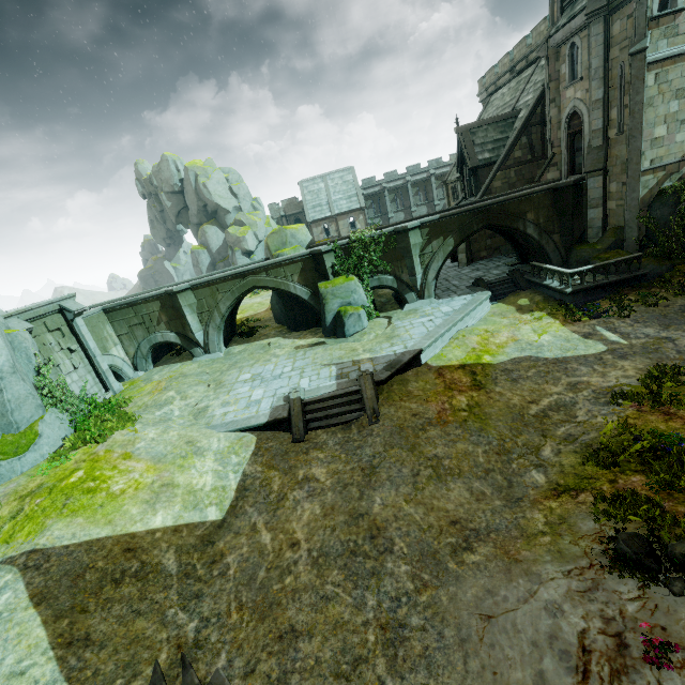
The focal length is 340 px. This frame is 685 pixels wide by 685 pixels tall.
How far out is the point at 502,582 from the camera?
7.07 m

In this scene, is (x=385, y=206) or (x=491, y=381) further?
(x=385, y=206)

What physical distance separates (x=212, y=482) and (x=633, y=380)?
579 inches

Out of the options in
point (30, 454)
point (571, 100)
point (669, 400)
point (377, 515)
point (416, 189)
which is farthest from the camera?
point (416, 189)

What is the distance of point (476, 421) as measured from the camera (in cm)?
1198

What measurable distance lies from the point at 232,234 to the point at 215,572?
46.2m

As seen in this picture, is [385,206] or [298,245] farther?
[385,206]

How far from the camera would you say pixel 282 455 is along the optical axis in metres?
12.2

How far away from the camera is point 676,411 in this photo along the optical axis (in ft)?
32.0

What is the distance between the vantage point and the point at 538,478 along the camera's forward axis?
379 inches

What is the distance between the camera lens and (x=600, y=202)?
63.3 ft

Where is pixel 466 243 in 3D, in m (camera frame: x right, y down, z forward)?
(9.99, -8.00, 27.69)

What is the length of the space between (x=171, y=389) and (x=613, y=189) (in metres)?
26.8

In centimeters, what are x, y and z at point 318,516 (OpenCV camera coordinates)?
(-67, 487, 959)

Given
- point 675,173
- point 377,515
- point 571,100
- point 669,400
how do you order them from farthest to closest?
point 571,100
point 675,173
point 669,400
point 377,515

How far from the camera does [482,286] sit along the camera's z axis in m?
22.0

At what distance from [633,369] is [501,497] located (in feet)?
25.3

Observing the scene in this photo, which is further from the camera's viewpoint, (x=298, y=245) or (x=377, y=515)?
(x=298, y=245)

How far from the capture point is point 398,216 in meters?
54.8

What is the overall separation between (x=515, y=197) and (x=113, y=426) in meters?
22.9

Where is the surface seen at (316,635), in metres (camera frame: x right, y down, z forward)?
(-0.54, 6.01, 7.04)

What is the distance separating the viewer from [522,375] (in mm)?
14031

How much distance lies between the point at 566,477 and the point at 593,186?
58.5 ft
